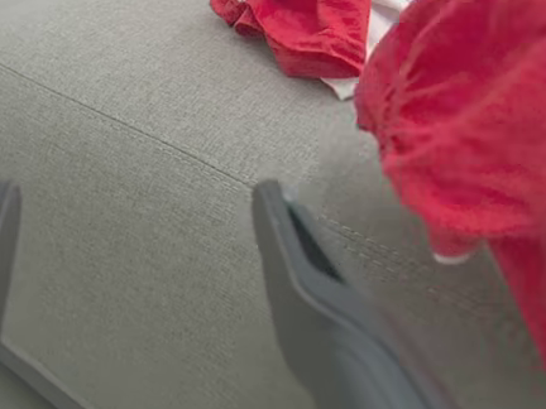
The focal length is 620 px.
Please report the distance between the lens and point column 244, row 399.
35.3 centimeters
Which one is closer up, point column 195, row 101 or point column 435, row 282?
Point column 435, row 282
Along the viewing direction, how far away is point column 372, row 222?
32.1 centimeters
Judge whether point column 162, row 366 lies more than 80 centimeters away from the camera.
No
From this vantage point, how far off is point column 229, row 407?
36.2 centimeters
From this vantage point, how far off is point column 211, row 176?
33.9 centimeters
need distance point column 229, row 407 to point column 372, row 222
13.6 centimeters
